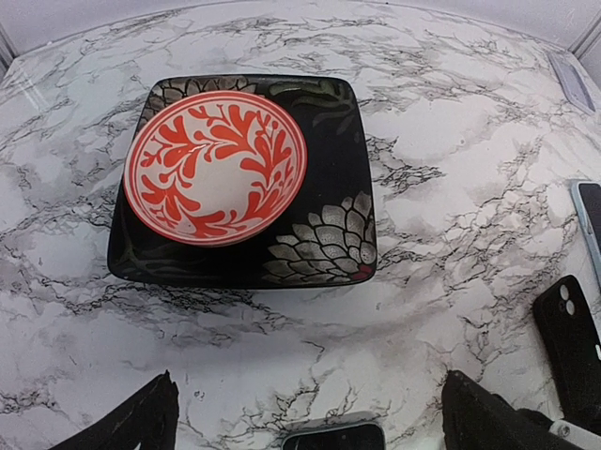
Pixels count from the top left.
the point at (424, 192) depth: 268 mm.
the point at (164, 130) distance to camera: 200 mm.
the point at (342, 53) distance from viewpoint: 330 mm.
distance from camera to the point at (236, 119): 218 mm.
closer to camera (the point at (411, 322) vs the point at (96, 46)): The point at (411, 322).
